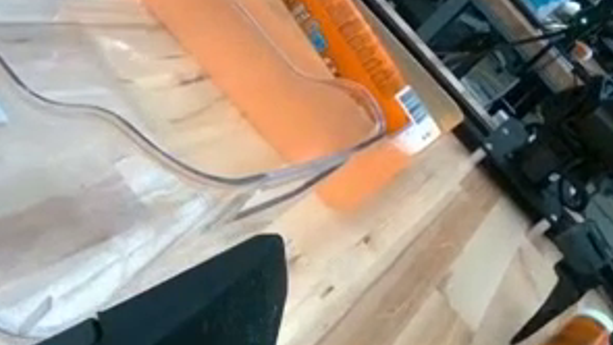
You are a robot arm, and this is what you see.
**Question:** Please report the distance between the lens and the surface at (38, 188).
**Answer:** about 326 millimeters

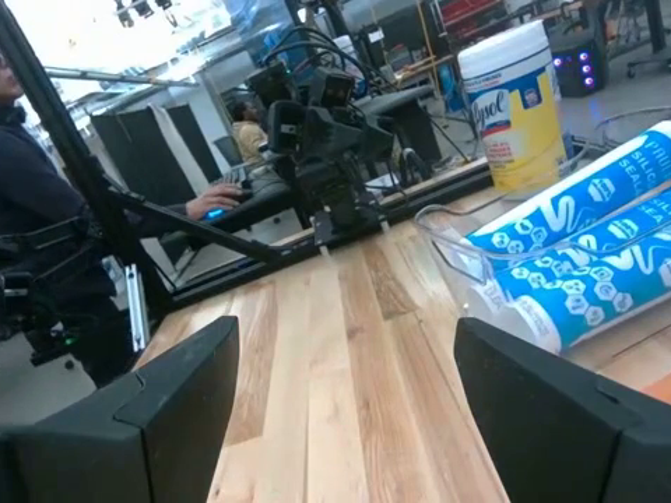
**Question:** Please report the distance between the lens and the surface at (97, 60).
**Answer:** about 4521 millimeters

